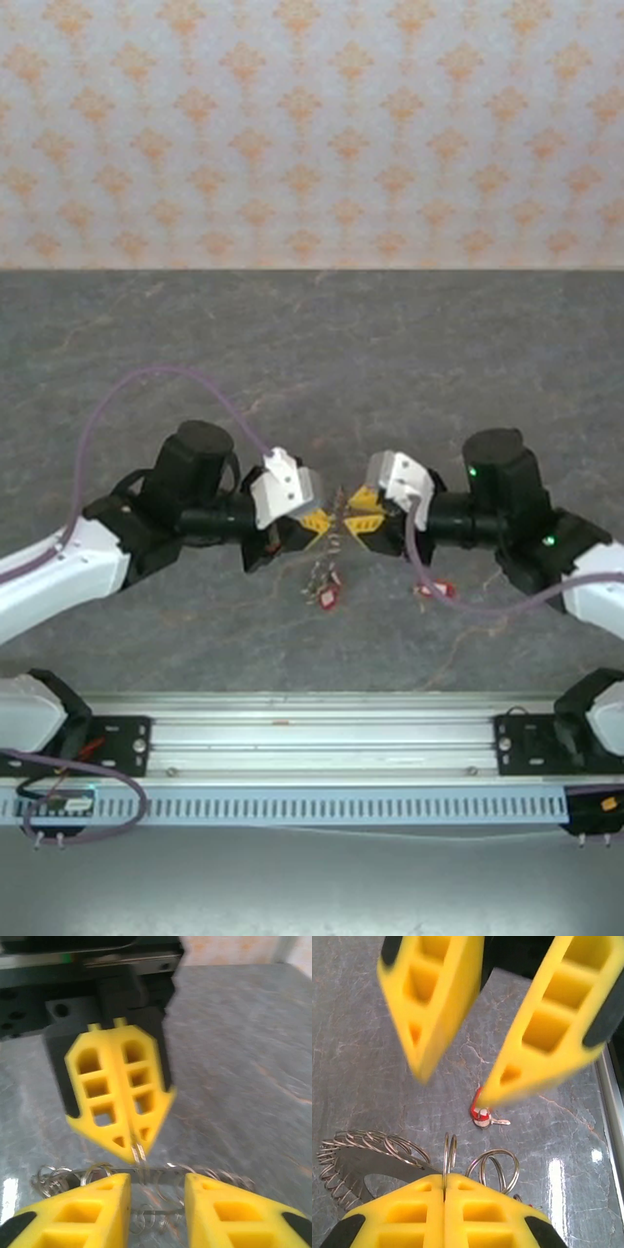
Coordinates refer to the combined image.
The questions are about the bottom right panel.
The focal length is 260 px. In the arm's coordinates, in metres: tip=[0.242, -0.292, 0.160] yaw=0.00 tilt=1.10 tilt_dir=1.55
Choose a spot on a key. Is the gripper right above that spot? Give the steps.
Key: pixel (485, 1116)
Spot straight below the gripper: (440, 1242)
Gap right in the picture ≈ 0.049 m
Gap up in the picture ≈ 0.119 m
Picture right, in the arm's axes = (cos(yaw), sin(yaw)) = (cos(0.00), sin(0.00)) = (1.000, 0.000)
Picture up, in the arm's axes = (-sin(yaw), cos(yaw)) = (0.000, 1.000)
Move = gap right * picture right + gap up * picture up = 0.049 * (1.000, 0.000) + 0.119 * (0.000, 1.000) = (0.049, 0.119) m
Target = tip + move = (0.242, -0.292) + (0.049, 0.119) = (0.291, -0.173) m
Distance to move = sqrt(0.049^2 + 0.119^2) = 0.129 m
Lined up (within 0.02 m)? 0.129 >= 0.02, so no
